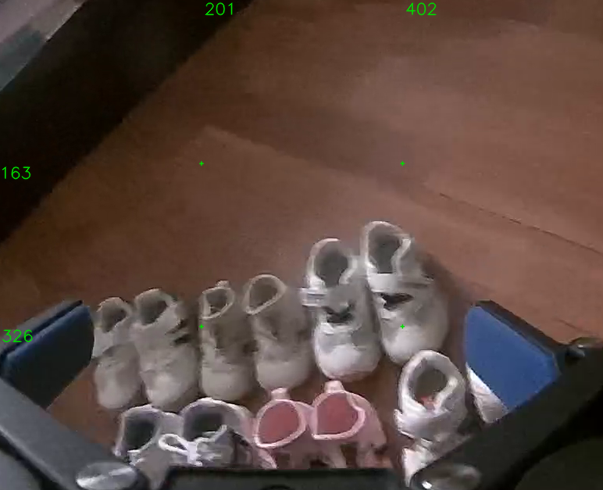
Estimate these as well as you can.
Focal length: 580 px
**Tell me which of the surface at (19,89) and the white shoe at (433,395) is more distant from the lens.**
surface at (19,89)

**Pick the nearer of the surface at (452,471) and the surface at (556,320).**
surface at (452,471)

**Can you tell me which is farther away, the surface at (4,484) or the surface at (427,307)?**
surface at (427,307)

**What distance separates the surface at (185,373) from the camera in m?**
0.660

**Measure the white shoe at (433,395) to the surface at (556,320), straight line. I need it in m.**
0.154

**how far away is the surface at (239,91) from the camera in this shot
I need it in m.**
1.038

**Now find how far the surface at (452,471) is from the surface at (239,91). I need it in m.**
1.034

